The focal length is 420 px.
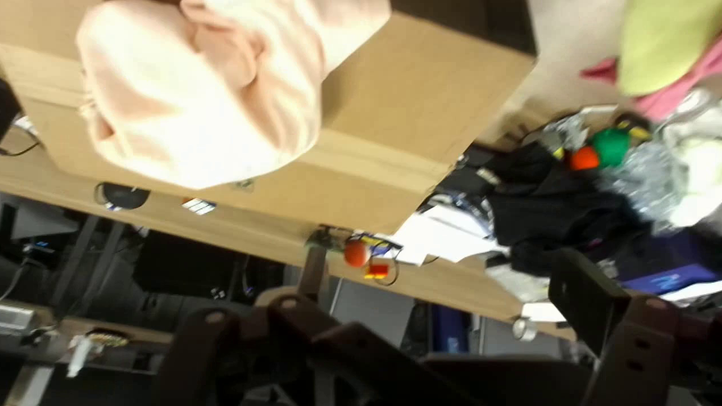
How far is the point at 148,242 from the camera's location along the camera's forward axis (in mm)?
2342

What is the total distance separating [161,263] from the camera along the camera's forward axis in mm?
2310

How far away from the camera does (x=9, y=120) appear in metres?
0.825

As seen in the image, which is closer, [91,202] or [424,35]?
[424,35]

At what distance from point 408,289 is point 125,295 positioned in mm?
2316

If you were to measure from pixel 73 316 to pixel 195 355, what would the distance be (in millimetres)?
2885

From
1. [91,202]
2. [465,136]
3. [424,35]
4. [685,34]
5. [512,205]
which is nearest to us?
[685,34]

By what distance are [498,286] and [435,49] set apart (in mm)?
1302

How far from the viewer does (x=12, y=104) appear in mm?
825

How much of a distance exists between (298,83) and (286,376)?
10.37 inches

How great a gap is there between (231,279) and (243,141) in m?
2.466

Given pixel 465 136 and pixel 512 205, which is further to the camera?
pixel 512 205

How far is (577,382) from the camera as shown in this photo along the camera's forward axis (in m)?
0.088

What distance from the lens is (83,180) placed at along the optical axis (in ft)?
3.474

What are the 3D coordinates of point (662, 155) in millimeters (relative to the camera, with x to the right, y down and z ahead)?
(530, -84, 734)

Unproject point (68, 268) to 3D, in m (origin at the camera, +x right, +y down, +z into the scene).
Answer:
(-1.806, 0.402, 2.577)

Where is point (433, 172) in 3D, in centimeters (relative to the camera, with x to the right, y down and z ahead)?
(8.5, -3.6, 48.7)

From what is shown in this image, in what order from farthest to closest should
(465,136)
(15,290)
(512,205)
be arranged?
(15,290), (512,205), (465,136)

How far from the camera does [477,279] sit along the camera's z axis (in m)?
1.445

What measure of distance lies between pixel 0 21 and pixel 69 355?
285.9 centimetres

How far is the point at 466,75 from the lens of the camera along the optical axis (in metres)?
0.367

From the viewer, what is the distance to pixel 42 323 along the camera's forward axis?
230.6cm

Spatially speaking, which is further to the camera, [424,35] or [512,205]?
[512,205]
